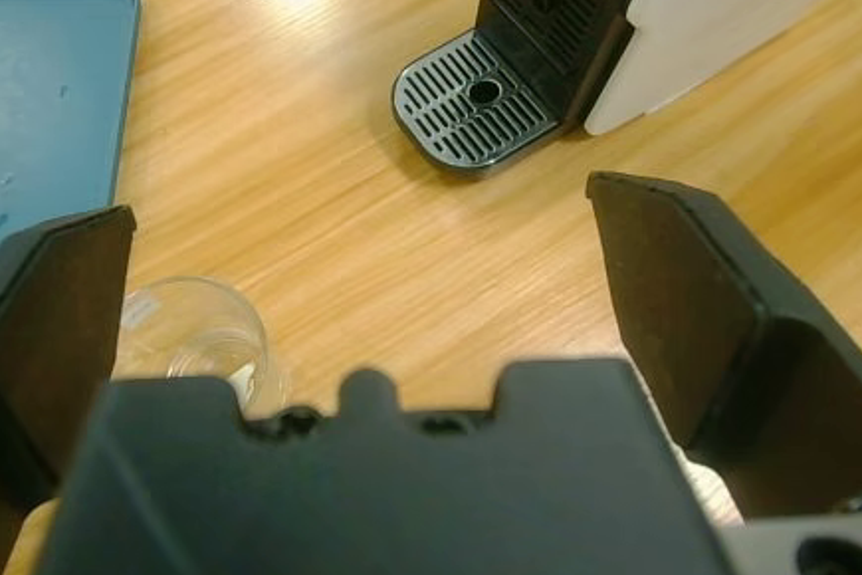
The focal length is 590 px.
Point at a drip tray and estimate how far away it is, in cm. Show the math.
Location: (462, 104)
Edges: (421, 57), (511, 158)
Apparent size = sqrt((511 - 421)^2 + (158 - 57)^2) = 135 px
Real size ≈ 8.4 cm
Depth = focal length * real size / apparent size = 590 * 8.4 / 135 = 36.7 cm
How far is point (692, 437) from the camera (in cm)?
8.5
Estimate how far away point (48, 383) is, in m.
0.087
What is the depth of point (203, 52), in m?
0.399
